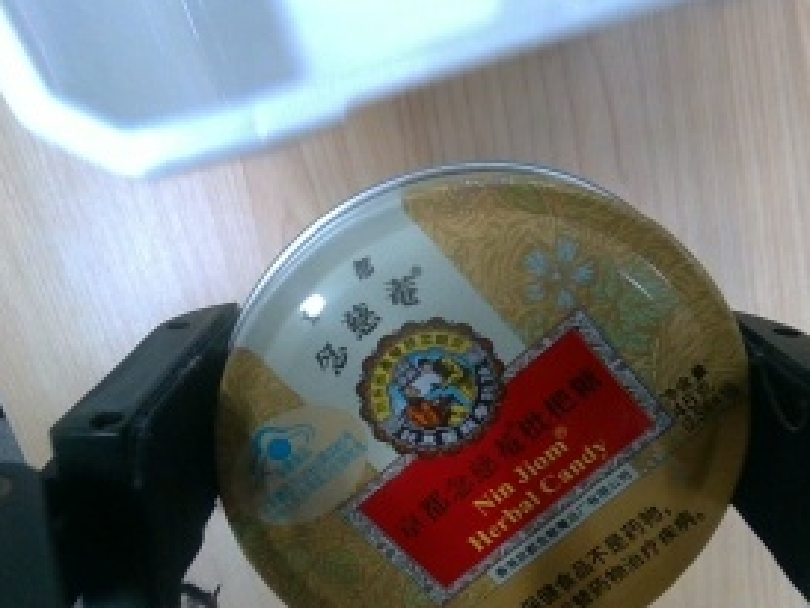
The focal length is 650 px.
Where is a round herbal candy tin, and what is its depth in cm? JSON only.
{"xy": [485, 413], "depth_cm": 7.9}
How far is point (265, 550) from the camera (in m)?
0.083
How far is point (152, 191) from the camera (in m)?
0.233
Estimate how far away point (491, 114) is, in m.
0.238
